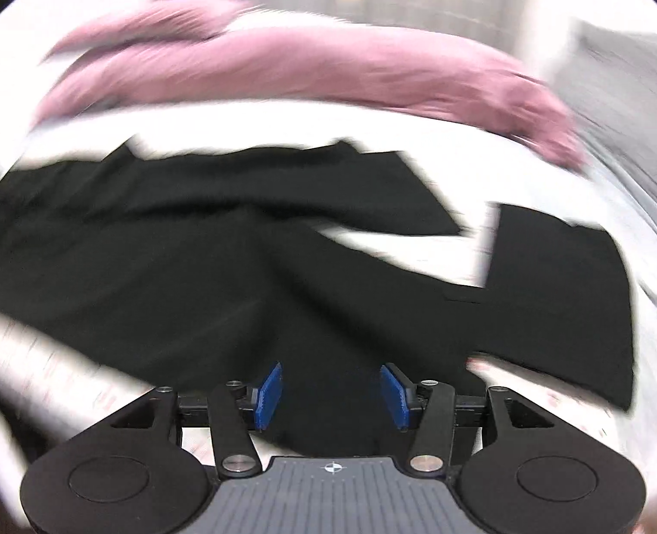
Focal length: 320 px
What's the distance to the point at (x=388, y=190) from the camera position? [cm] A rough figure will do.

39 centimeters

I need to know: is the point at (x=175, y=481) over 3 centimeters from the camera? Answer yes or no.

Yes

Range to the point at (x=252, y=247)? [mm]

297 millimeters

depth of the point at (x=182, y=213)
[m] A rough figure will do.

0.33 meters

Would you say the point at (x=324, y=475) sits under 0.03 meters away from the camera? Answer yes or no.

No

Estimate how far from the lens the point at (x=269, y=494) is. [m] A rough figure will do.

0.05 meters

